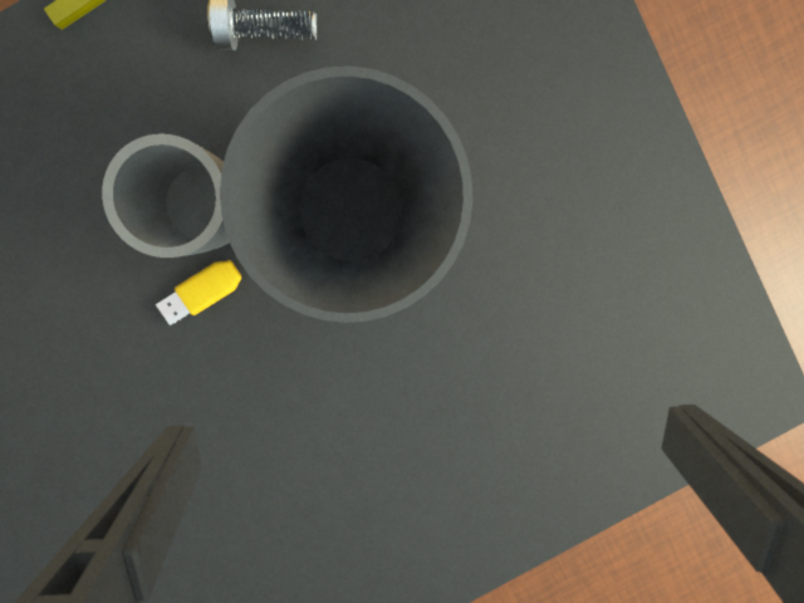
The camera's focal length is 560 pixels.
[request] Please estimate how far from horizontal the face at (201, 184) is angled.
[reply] Around 0 deg.
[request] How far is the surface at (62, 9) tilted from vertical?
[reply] Around 89 deg.
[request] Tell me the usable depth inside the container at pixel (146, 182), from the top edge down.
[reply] Around 5 cm.
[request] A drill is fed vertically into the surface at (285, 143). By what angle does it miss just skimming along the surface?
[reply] Around 7 deg.
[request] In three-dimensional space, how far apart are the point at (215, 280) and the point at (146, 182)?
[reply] Around 6 cm.
